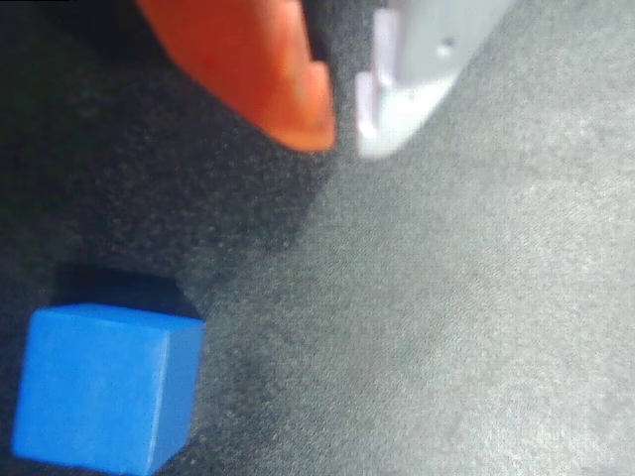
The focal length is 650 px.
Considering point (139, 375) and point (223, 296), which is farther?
point (223, 296)

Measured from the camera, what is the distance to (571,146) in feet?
0.553

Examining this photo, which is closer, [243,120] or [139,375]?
[139,375]

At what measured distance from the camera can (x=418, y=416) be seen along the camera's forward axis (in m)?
0.163

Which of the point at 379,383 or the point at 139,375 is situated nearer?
the point at 139,375

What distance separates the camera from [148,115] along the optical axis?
0.179 metres

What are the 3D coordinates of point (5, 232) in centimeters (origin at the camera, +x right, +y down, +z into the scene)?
(-9.4, -0.1, 17.7)

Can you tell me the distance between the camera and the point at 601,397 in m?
0.161

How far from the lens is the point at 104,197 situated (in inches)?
6.94

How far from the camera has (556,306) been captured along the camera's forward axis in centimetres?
16.4

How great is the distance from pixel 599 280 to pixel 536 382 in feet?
0.102

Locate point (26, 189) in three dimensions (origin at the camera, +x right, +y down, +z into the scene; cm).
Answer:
(-8.9, -1.3, 17.8)

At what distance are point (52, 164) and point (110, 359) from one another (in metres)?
0.069

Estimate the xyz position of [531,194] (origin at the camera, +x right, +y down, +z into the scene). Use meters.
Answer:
(0.050, -0.010, 0.168)

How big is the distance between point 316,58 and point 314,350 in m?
0.079

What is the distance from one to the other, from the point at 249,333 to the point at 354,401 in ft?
0.106

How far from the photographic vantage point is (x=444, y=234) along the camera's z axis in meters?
0.168

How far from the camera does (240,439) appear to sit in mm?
165

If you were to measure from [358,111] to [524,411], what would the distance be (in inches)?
3.50

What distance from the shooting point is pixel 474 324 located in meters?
0.165

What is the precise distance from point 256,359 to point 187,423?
0.95 inches
